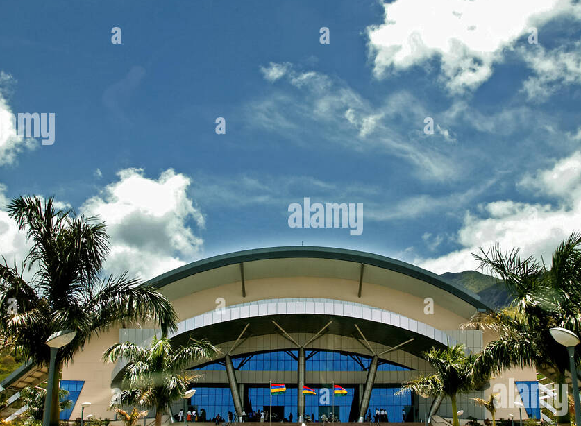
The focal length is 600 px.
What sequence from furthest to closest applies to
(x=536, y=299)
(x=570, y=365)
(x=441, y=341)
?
(x=441, y=341), (x=536, y=299), (x=570, y=365)

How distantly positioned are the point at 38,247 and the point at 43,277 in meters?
0.72

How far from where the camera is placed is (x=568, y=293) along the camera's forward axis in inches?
558

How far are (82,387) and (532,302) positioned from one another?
1764 inches

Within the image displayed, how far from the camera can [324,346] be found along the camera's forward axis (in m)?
61.1

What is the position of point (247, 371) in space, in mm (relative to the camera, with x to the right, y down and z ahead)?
(-4488, 16654, 62161)

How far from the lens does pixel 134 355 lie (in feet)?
70.5

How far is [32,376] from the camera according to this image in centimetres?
5210

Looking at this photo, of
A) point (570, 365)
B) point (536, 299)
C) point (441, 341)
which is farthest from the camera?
point (441, 341)

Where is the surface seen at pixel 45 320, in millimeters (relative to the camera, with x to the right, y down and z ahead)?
(-5655, 2516, 14075)

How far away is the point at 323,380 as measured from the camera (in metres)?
62.3

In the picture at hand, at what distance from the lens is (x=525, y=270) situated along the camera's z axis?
1478cm

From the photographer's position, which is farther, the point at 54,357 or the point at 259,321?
the point at 259,321

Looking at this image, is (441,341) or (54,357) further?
(441,341)

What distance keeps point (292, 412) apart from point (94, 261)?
5050 cm

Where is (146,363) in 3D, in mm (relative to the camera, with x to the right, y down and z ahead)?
(-5201, 5447, 21663)

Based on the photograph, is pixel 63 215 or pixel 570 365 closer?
pixel 570 365

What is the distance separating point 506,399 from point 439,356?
30276mm

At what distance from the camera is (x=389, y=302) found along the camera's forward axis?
55.0 m

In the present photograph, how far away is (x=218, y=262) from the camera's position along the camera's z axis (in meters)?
52.1

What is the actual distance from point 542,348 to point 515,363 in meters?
1.46

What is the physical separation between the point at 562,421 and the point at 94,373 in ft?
146

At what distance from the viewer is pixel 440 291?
53.0 meters
